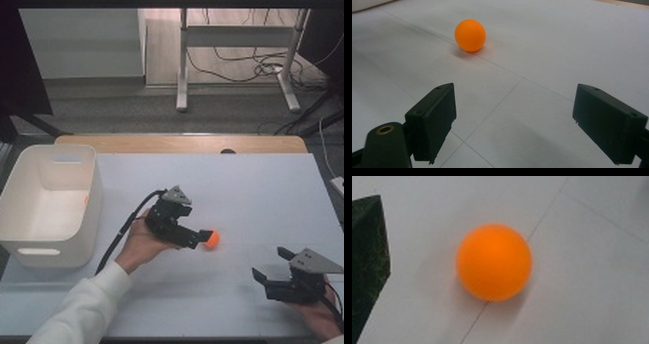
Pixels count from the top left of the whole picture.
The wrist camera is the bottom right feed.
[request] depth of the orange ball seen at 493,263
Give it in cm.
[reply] Around 16.6 centimeters.
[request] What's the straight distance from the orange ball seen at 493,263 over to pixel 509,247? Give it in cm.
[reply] Close to 1.2 centimeters.
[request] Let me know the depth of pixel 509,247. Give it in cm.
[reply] Approximately 17.0 centimeters.
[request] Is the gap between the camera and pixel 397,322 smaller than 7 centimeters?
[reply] No.
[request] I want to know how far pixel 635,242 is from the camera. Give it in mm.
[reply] The depth is 238 millimeters.
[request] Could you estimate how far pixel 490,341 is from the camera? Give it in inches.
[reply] That's 7.3 inches.
